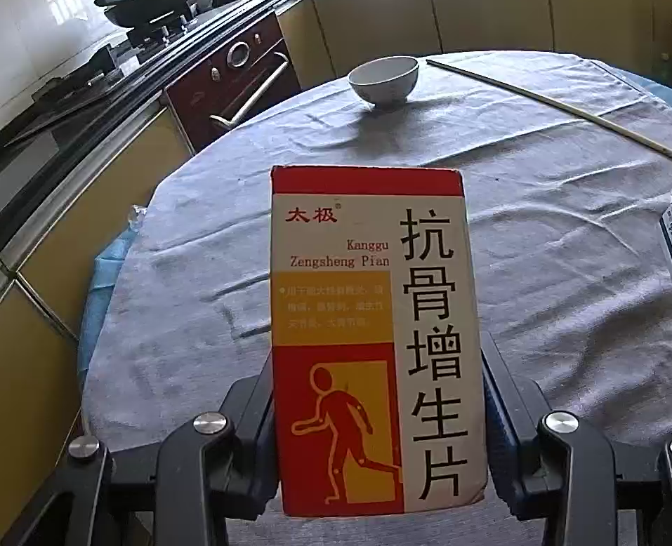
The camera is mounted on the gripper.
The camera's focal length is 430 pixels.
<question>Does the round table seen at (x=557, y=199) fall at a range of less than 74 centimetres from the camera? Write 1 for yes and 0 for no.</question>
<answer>1</answer>
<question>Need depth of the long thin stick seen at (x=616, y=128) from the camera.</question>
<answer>Roughly 43.0 centimetres from the viewpoint.</answer>
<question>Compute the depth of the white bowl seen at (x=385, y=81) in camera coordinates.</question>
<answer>Maybe 58.6 centimetres.</answer>
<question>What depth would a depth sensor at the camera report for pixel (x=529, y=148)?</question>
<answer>That's 45.7 centimetres.</answer>
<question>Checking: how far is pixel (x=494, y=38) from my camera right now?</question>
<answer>129.1 centimetres from the camera.</answer>
